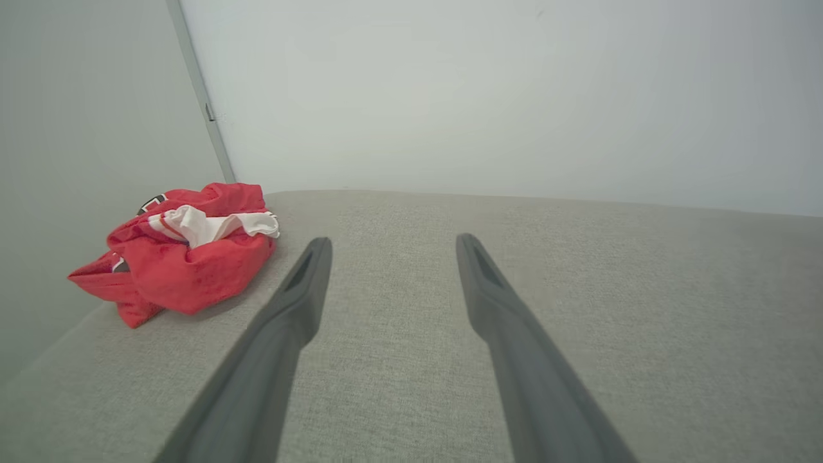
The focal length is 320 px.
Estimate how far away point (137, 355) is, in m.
0.244
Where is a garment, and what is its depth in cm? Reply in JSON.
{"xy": [180, 256], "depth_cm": 26.3}
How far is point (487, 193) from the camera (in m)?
0.664
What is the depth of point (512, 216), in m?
0.409
